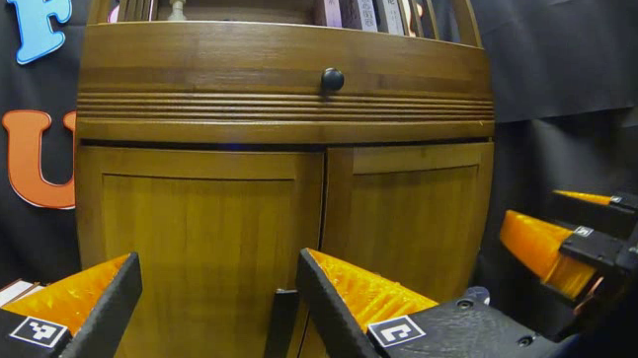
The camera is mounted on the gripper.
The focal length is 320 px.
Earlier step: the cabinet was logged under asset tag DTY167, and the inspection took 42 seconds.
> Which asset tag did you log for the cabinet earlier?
I logged the cabinet under asset tag DTY167.
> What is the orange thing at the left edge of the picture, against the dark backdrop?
It is a large orange letter U.
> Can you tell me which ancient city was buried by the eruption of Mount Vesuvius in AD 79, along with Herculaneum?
Pompeii
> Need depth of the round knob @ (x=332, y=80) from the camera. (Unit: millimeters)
316 mm
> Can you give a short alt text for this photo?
Orange-padded gripper fingers in front of a brown wooden cabinet, with a dark backdrop behind it.
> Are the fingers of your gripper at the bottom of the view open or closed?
My gripper is open, with a wide gap between its two fingers.
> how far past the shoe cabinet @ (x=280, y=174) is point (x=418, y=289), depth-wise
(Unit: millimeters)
101 mm
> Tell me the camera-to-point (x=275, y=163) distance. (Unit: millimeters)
322 mm
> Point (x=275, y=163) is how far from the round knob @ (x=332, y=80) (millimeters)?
115 mm
